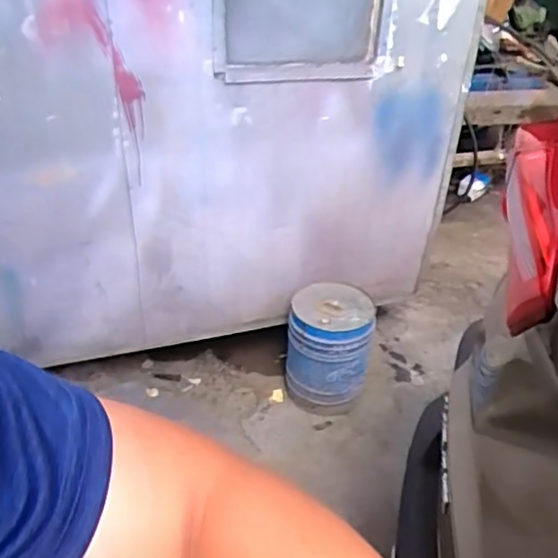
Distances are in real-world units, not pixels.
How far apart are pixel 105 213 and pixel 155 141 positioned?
9.59 inches

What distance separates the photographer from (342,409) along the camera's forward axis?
1.997 m

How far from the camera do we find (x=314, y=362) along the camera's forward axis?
1.859 m

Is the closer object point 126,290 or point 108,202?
point 108,202

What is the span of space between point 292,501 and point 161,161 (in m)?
1.286

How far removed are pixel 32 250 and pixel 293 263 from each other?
0.760m

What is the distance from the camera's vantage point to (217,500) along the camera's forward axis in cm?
30.3

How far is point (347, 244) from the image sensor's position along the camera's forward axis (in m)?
1.863

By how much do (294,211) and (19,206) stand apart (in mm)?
745

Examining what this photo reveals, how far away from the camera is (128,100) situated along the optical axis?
4.534ft

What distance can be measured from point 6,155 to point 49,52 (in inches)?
9.75

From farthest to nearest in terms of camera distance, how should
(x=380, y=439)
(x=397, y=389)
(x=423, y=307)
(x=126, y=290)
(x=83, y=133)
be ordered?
(x=423, y=307) → (x=397, y=389) → (x=380, y=439) → (x=126, y=290) → (x=83, y=133)

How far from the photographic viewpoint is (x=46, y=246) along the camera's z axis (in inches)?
60.03

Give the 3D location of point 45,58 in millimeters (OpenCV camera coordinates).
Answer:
(-489, -461, 1231)

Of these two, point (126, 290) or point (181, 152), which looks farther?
point (126, 290)

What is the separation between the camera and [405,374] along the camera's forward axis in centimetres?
219.6

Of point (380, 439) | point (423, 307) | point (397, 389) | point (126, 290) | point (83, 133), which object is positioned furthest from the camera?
point (423, 307)

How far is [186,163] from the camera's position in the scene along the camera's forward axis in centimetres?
152.3

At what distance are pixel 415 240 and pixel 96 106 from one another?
1.119 meters

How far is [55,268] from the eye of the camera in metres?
1.589

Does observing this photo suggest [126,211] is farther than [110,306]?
No

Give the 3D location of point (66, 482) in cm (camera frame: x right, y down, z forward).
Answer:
(-9.5, 9.1, 26.2)

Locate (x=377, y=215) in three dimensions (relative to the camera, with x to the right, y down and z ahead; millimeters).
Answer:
(301, -194, 1801)
